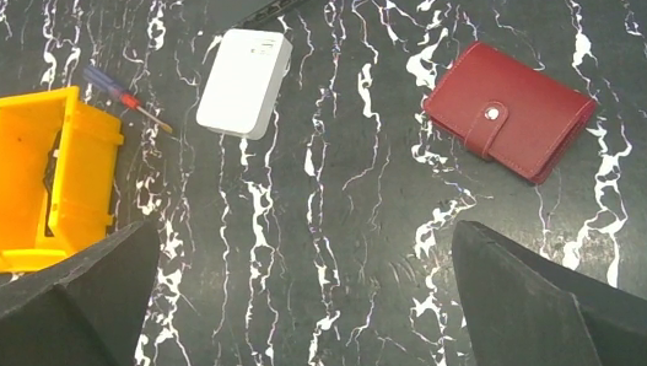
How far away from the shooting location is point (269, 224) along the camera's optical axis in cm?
48.6

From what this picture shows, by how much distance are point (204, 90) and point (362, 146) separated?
0.629ft

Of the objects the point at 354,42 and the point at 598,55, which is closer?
the point at 598,55

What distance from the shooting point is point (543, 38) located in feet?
1.41

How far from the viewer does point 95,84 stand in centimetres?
60.7

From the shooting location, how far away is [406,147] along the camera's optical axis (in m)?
0.45

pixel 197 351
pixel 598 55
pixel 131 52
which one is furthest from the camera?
pixel 131 52

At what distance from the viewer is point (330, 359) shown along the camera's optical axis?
0.43 metres

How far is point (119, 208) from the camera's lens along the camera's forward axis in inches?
22.03

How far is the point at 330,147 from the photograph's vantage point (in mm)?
480

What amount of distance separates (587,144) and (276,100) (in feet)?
0.90

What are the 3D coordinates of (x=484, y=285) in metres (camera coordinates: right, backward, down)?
(0.037, -0.123, 0.023)

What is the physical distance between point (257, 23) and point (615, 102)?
1.096 ft

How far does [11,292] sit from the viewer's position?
0.302 feet

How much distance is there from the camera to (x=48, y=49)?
0.67m

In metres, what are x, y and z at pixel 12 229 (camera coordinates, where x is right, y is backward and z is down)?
(-0.338, -0.569, 0.050)

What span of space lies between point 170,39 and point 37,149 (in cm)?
19.8

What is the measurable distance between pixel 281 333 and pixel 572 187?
0.851 feet

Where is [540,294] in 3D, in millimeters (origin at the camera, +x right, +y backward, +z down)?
(38, -94, 19)

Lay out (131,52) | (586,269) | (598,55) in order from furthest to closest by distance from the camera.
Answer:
1. (131,52)
2. (598,55)
3. (586,269)

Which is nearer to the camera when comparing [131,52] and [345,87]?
[345,87]

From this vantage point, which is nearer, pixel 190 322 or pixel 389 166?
pixel 389 166
